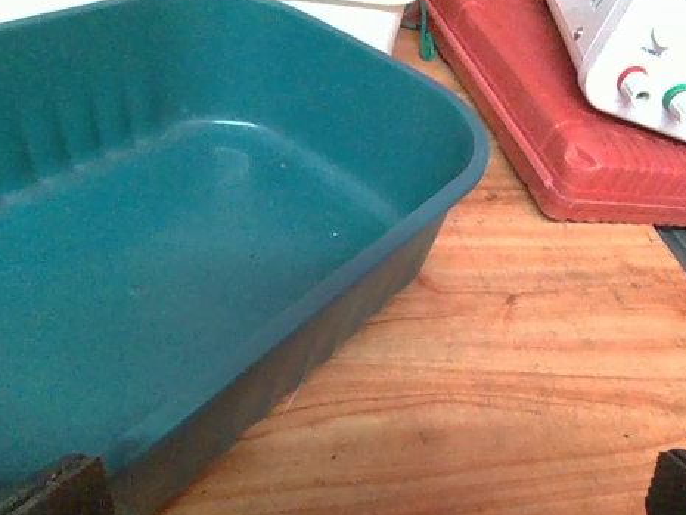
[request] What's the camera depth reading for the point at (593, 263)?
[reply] 10.6 inches
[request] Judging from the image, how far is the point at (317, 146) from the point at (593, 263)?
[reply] 5.7 inches
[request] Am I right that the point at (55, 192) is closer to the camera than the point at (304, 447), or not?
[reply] No
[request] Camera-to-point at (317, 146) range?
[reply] 10.9 inches
